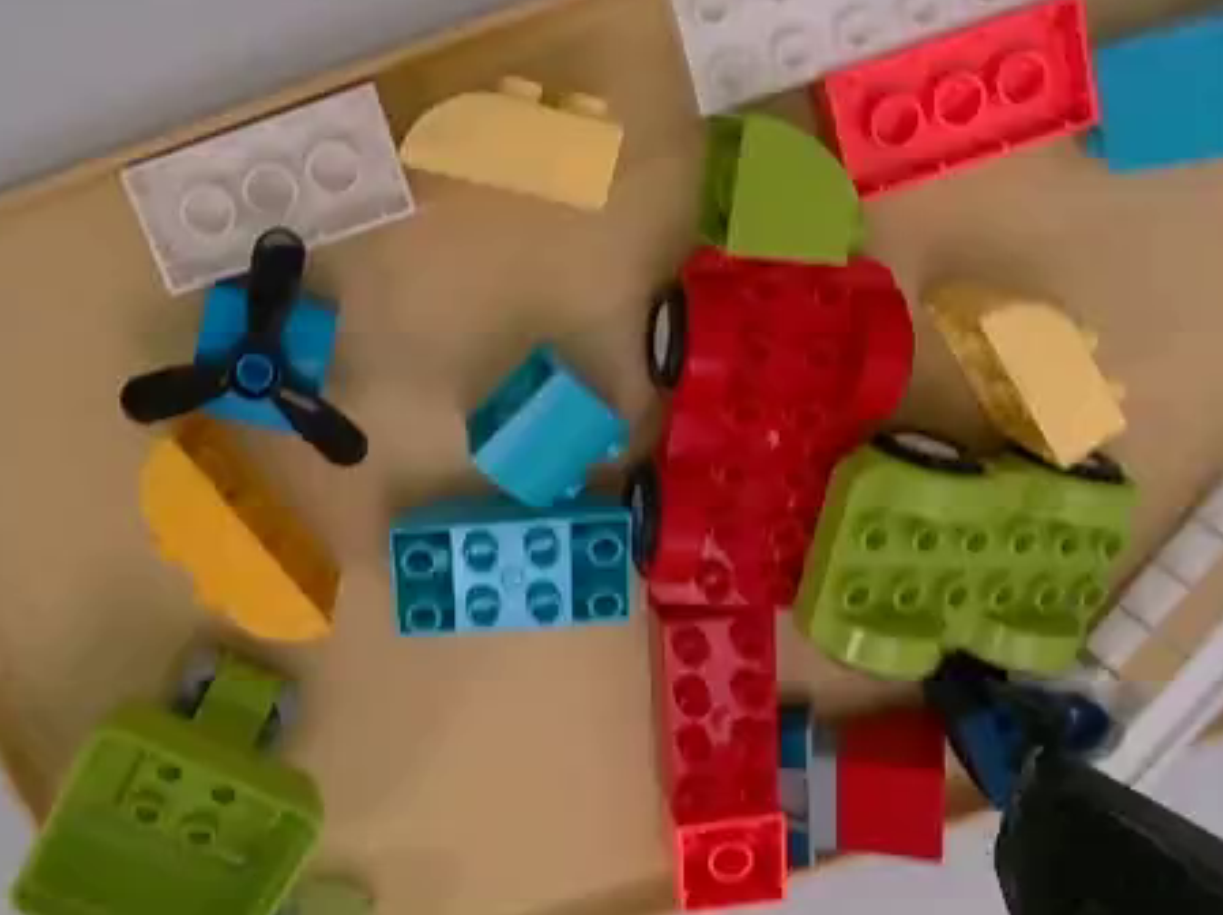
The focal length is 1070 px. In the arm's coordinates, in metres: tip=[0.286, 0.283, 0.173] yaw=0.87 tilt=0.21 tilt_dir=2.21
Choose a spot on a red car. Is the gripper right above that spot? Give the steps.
Red car: pixel (769, 423)
Spot straight below the gripper: (444, 373)
Offset right in the picture ≈ 0.081 m
Offset up in the picture ≈ -0.010 m
Picture right, in the arm's axes = (cos(yaw), sin(yaw)) = (cos(0.87), sin(0.87)) = (0.645, 0.764)
Picture up, in the arm's axes = (-sin(yaw), cos(yaw)) = (-0.764, 0.645)
Move = offset right · picture right + offset up · picture up = 0.081 · (0.645, 0.764) + (-0.010) · (-0.764, 0.645) = (0.060, 0.055) m
Goal = tip + move = (0.286, 0.283) + (0.060, 0.055) = (0.346, 0.338) m
Distance to move = √(0.060² + 0.055²) = 0.081 m
Lined up (within 0.02 m)? 0.081 ≥ 0.02, so no
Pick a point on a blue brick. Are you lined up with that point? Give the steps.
Blue brick: pixel (510, 567)
Spot straight below the gripper: (444, 373)
Offset right in the picture ≈ 0.017 m
Offset up in the picture ≈ -0.050 m
Picture right, in the arm's axes = (cos(yaw), sin(yaw)) = (cos(0.87), sin(0.87)) = (0.645, 0.764)
Picture up, in the arm's axes = (-sin(yaw), cos(yaw)) = (-0.764, 0.645)
Move = offset right · picture right + offset up · picture up = 0.017 · (0.645, 0.764) + (-0.050) · (-0.764, 0.645) = (0.049, -0.019) m
Goal = tip + move = (0.286, 0.283) + (0.049, -0.019) = (0.335, 0.264) m
Distance to move = √(0.049² + (-0.019)²) = 0.053 m
Lined up (within 0.02 m)? 0.053 ≥ 0.02, so no
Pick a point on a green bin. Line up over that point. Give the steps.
Green bin: pixel (170, 837)
Spot straight below the gripper: (444, 373)
Offset right in the picture ≈ -0.079 m
Offset up in the picture ≈ -0.131 m
Picture right, in the arm's axes = (cos(yaw), sin(yaw)) = (cos(0.87), sin(0.87)) = (0.645, 0.764)
Picture up, in the arm's axes = (-sin(yaw), cos(yaw)) = (-0.764, 0.645)
Move = offset right · picture right + offset up · picture up = -0.079 · (0.645, 0.764) + (-0.131) · (-0.764, 0.645) = (0.049, -0.145) m
Goal = tip + move = (0.286, 0.283) + (0.049, -0.145) = (0.335, 0.138) m
Distance to move = √(0.049² + (-0.145)²) = 0.153 m
Lined up before the move (within 0.02 m)? 0.153 ≥ 0.02, so no
